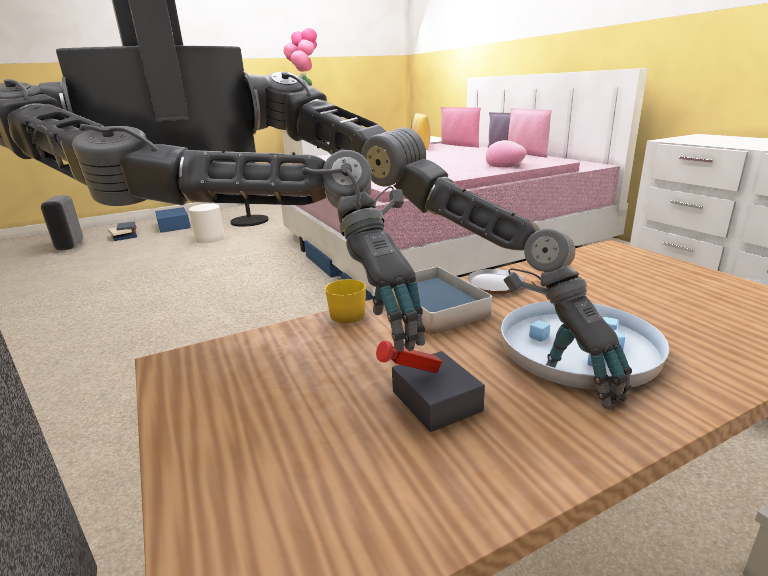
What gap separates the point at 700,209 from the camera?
2.635 meters

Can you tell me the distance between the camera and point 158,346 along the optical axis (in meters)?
2.535

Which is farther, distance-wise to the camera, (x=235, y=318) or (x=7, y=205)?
(x=7, y=205)

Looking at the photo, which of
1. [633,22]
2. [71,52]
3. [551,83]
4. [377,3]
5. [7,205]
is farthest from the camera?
[377,3]

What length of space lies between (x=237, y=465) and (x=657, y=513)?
1.362 m

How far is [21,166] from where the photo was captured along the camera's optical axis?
455.7 cm

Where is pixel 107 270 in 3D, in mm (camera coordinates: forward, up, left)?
(3686, 136, 2142)

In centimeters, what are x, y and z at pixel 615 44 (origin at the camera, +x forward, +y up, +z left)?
(349.7, 179.0, -170.2)

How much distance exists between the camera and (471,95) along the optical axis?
466.1cm

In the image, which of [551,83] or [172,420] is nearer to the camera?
[172,420]

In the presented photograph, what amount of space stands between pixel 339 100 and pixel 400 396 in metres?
5.551

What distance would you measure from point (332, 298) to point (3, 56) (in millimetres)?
5043

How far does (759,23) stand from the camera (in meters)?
2.702

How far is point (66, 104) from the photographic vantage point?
2.831 feet

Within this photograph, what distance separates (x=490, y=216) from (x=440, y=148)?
3.616 m

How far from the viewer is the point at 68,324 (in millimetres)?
2832

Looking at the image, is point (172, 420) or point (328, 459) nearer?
point (328, 459)

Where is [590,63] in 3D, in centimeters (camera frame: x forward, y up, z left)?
(371.4, 175.3, -161.2)

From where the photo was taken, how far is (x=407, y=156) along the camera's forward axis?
0.892m

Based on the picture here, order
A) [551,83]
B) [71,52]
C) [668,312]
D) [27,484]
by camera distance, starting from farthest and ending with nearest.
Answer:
[551,83] > [668,312] > [71,52] > [27,484]

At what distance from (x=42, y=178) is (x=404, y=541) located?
5.494 meters

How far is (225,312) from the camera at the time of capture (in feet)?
9.476

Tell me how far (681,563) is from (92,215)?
18.122ft
